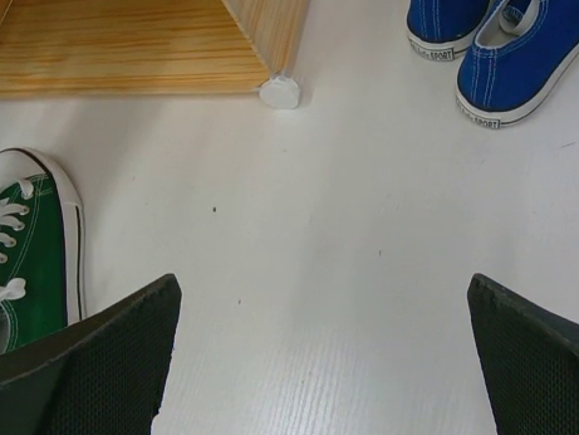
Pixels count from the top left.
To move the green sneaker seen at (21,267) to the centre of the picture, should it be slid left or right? right
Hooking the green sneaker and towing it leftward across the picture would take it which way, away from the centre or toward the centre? away from the centre
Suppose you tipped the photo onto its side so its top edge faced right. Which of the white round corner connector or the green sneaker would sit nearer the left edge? the green sneaker
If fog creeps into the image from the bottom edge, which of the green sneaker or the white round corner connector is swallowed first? the green sneaker
